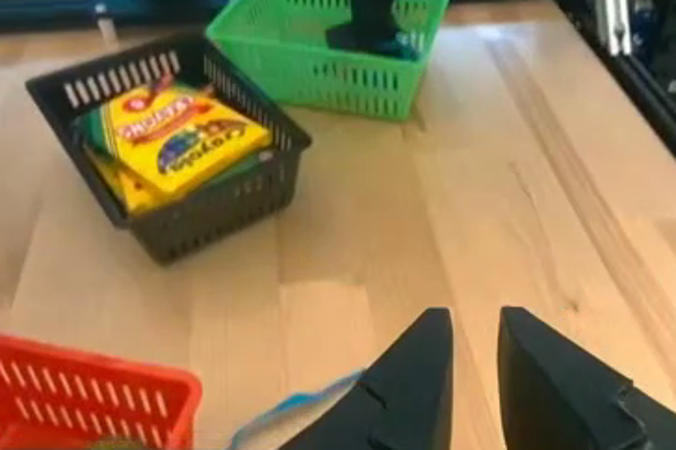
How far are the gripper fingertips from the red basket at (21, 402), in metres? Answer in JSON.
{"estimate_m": 0.244}
